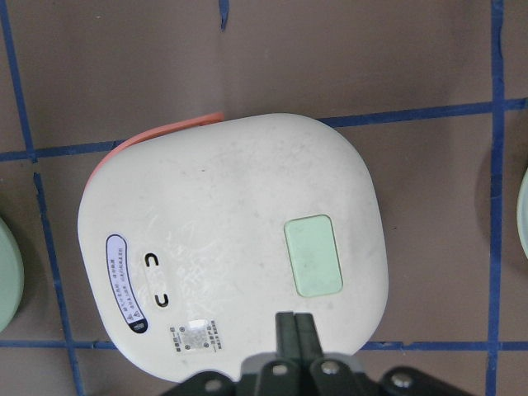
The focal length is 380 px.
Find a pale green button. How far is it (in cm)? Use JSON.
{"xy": [310, 239], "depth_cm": 20.4}
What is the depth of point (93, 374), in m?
0.473
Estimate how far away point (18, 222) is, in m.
0.448
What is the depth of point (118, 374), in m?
0.466
